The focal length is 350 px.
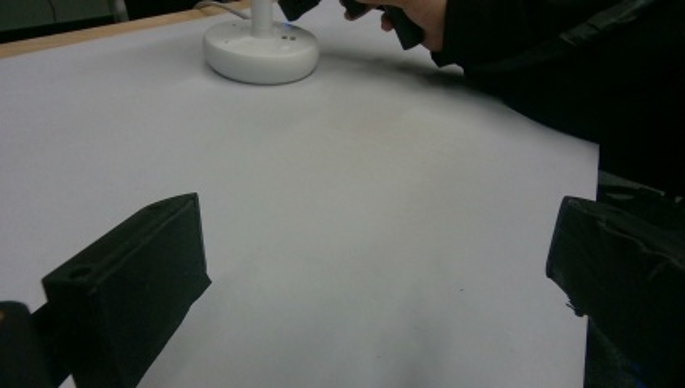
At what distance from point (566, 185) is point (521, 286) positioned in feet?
0.408

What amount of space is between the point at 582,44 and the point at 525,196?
6.14 inches

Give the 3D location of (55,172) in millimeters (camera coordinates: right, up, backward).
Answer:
(-182, 14, -220)

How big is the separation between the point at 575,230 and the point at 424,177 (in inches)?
7.13

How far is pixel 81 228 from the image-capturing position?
0.620ft

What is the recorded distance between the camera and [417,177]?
25.8 cm

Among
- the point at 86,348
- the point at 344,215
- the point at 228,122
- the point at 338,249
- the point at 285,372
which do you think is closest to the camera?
the point at 86,348

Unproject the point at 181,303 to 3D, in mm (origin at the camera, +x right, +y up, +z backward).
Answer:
(-38, -26, -82)

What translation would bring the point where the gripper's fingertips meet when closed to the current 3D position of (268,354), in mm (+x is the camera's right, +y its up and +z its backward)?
(-41, -61, -36)

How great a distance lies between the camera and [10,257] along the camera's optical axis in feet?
0.562

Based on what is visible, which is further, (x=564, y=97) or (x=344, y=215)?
(x=564, y=97)

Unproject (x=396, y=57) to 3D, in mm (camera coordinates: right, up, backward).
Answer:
(68, 174, -444)

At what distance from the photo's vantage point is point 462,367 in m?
0.155

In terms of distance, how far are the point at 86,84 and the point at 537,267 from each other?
38.1cm

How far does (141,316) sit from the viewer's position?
0.068m

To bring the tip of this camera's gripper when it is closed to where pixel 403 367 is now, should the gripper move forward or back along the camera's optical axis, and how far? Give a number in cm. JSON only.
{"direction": "forward", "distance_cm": 3.8}

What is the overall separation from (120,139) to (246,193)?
111mm

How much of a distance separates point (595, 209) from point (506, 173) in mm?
209

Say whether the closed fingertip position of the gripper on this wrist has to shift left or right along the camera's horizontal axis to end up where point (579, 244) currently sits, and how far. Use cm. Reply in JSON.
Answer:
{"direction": "right", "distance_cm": 4.4}

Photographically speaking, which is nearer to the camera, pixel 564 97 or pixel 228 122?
pixel 228 122

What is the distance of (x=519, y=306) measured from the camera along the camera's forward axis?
0.182 m

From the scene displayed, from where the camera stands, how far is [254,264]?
0.184 m

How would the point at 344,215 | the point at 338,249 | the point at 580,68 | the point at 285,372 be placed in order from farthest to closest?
the point at 580,68 > the point at 344,215 > the point at 338,249 > the point at 285,372

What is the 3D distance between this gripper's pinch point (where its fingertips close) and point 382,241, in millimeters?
96

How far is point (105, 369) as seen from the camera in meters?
0.062

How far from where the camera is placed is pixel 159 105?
0.964ft
